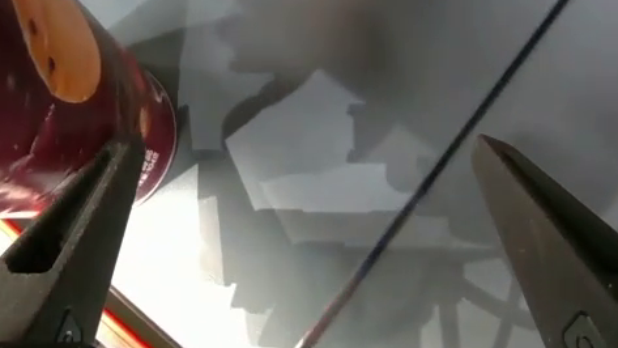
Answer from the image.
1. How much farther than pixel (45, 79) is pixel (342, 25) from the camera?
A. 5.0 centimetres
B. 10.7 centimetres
B
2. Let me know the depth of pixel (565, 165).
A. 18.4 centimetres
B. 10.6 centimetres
A
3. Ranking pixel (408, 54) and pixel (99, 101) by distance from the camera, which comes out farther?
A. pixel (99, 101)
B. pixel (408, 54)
B
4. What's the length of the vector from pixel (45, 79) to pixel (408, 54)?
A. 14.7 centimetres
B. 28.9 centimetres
A
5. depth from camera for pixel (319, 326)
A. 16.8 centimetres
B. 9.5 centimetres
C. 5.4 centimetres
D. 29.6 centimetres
A
